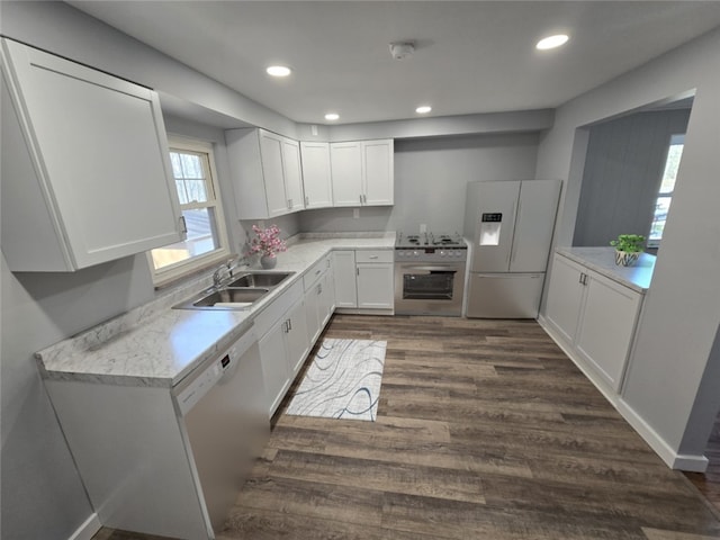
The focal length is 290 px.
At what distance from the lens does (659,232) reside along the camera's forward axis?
11.2 feet

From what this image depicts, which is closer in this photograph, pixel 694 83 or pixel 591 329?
pixel 694 83

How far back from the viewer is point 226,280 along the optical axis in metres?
2.37

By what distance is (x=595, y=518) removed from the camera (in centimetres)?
147

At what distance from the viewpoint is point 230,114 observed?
2.14 metres

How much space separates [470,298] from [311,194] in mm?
2348

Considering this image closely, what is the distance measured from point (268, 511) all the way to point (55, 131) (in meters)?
1.98

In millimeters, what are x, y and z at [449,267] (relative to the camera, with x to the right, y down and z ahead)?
(1077, -34, 3484)

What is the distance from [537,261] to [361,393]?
244 centimetres

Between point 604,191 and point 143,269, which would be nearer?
point 143,269

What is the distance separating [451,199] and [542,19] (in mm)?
2603

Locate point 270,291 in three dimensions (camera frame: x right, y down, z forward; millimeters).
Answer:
(-628, 154, 2031)

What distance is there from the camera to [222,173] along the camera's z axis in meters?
2.61

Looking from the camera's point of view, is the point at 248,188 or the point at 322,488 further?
the point at 248,188

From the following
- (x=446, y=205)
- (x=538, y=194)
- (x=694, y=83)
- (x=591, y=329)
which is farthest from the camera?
(x=446, y=205)

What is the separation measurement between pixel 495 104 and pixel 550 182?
3.23 ft

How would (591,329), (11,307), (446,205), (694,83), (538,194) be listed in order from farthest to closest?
(446,205) > (538,194) > (591,329) > (694,83) > (11,307)

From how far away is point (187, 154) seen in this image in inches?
90.8

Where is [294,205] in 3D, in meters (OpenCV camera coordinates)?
(-0.75, -0.74, 3.29)

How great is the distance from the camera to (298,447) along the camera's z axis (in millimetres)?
1929

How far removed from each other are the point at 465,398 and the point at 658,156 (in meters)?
3.38

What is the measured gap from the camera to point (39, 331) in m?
1.26

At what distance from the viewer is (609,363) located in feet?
7.30
